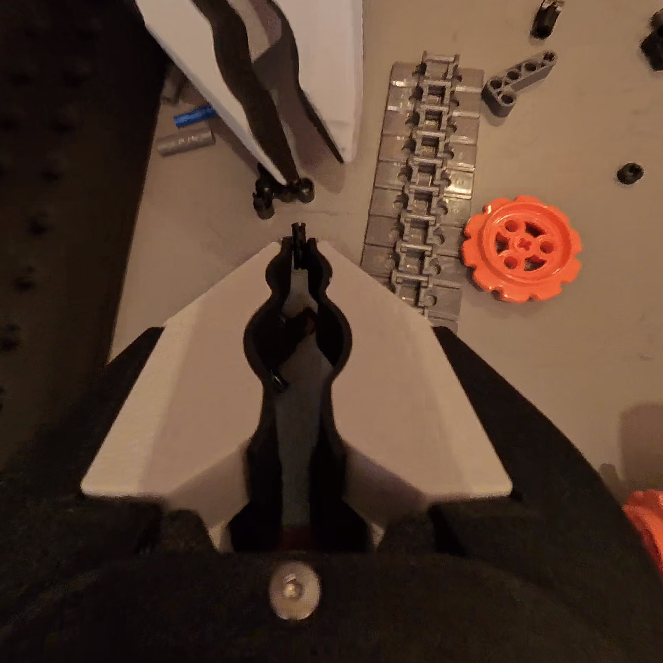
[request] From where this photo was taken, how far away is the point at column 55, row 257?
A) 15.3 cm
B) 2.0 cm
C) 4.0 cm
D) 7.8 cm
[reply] A
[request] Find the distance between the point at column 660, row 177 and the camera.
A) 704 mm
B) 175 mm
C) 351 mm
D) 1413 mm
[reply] B
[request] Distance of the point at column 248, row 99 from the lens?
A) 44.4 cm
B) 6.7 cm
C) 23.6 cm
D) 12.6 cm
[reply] D
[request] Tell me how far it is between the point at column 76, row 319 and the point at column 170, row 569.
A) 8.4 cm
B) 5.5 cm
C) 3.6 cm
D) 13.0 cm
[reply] D
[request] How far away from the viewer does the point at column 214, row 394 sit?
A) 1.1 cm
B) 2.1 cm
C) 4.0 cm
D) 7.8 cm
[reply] D
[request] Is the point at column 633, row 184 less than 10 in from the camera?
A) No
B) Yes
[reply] B
